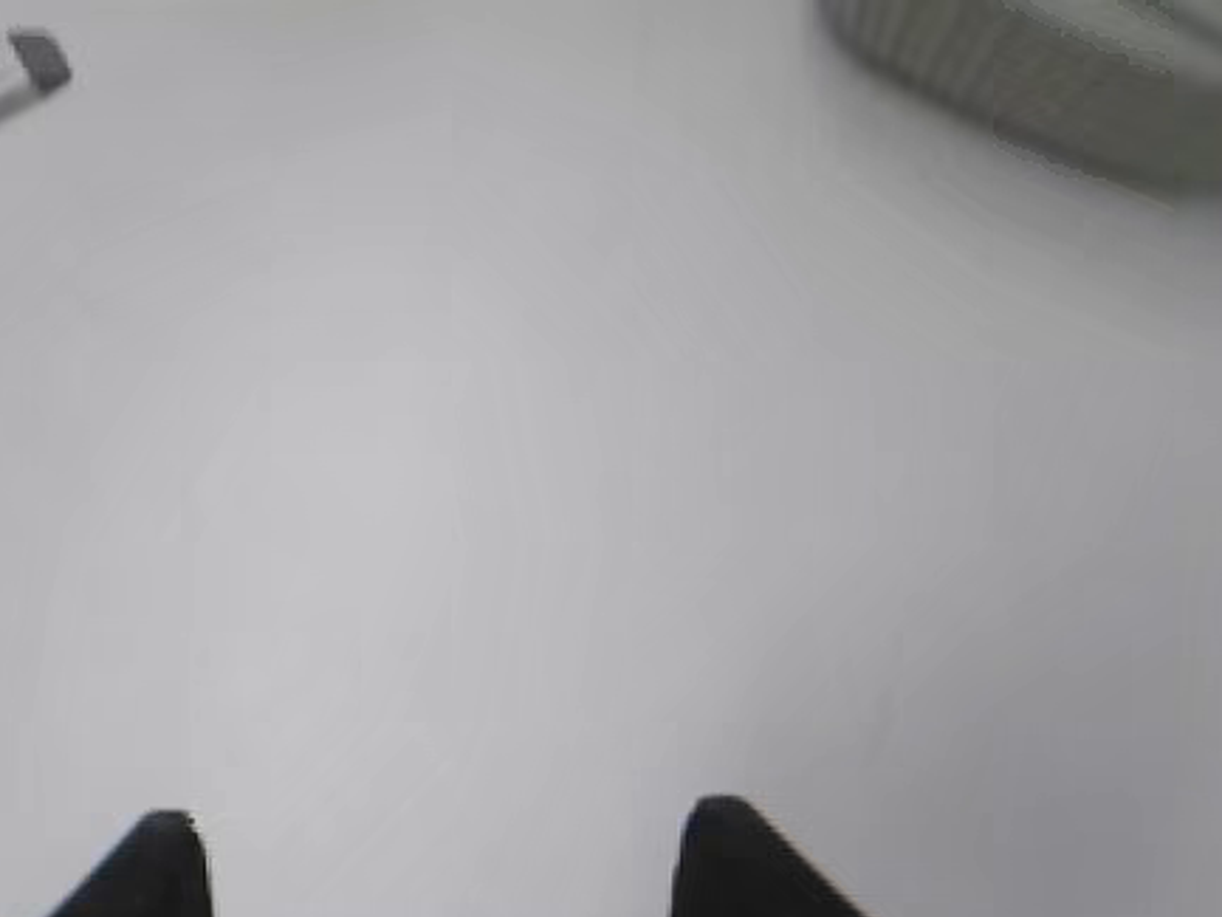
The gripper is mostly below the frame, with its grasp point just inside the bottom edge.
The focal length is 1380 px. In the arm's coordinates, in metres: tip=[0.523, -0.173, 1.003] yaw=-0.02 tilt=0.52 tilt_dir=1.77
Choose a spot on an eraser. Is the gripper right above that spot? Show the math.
Eraser: at (9, 71)
Going straight down, the gripper lands at: (539, 796)
Gap right in the image ≈ -0.135 m
Gap up in the image ≈ 0.186 m
Image right, in the arm's axes = (cos(yaw), sin(yaw)) = (cos(-0.02), sin(-0.02)) = (1.000, -0.020)
Image up, in the arm's axes = (-sin(yaw), cos(yaw)) = (0.020, 1.000)
Move = gap right · image right + gap up · image up = -0.135 · (1.000, -0.020) + 0.186 · (0.020, 1.000) = (-0.131, 0.189) m
Target = tip + move = (0.523, -0.173) + (-0.131, 0.189) = (0.392, 0.016) m
Distance to move = √((-0.131)² + 0.189²) = 0.230 m
Lined up (within 0.02 m)? 0.230 ≥ 0.02, so no
